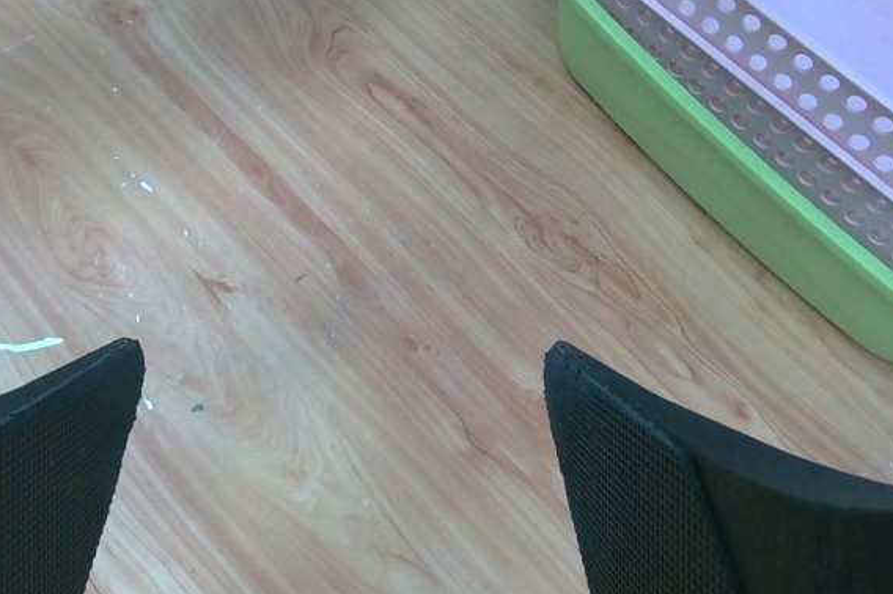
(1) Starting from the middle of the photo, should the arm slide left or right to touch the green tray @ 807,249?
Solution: right
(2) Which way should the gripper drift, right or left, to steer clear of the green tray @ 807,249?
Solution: left
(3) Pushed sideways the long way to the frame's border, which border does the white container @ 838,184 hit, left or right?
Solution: left
